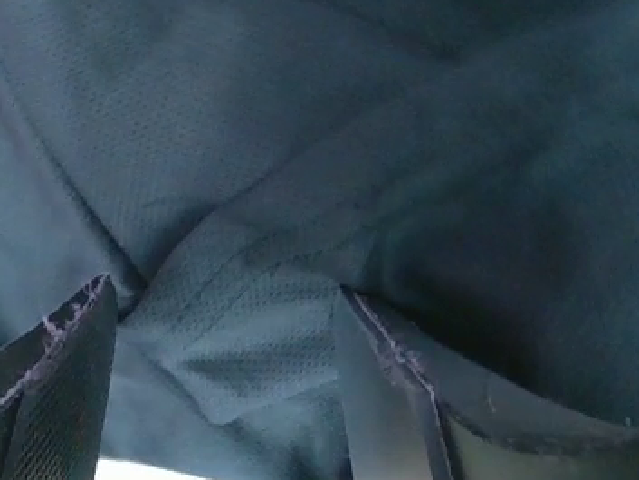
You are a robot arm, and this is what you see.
The camera sees the spot at (x=230, y=403) at a depth of 15.7 centimetres.
The distance of the spot at (x=478, y=125) from the dark cloth near (x=247, y=334) is about 6.2 centimetres.
Measured from the camera, the dark cloth near (x=247, y=334) is 14.7 centimetres away.
